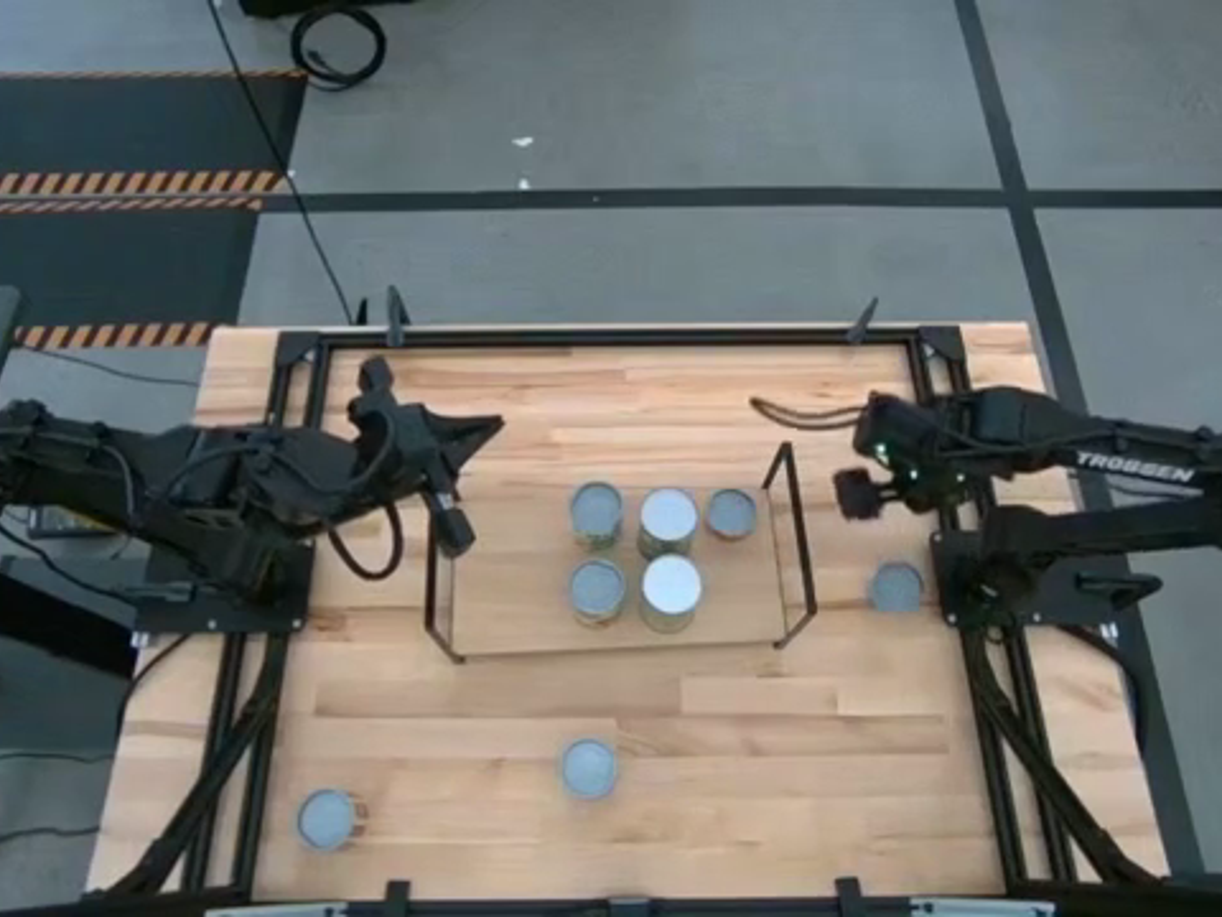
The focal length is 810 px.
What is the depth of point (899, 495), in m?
0.90
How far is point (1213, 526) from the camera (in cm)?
74.5
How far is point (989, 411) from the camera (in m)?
0.74
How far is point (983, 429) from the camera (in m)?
0.74
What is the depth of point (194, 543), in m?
0.87
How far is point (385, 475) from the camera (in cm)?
63.4
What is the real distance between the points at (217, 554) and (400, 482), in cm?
36.4
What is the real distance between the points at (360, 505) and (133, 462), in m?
0.18
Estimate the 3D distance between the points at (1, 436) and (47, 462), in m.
0.04
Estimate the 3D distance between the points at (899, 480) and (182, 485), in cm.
69.7
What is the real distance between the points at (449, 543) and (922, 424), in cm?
46.4
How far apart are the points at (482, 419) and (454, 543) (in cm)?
12.3
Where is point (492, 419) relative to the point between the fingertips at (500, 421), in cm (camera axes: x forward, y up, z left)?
-0.9, 0.2, 0.6
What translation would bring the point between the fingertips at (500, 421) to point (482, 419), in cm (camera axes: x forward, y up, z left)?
-1.3, 0.2, 1.4
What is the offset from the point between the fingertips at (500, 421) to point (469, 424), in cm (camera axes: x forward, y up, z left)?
-2.1, -0.3, 2.4
